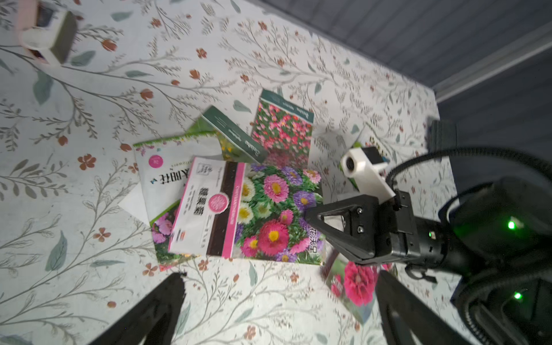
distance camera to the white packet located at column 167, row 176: 251 mm
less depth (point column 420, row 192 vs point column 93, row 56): point column 93, row 56
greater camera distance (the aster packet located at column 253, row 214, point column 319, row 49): point column 319, row 49
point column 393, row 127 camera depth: 492 mm
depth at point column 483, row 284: 181 mm
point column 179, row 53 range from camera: 294 mm
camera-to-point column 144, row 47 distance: 274 mm
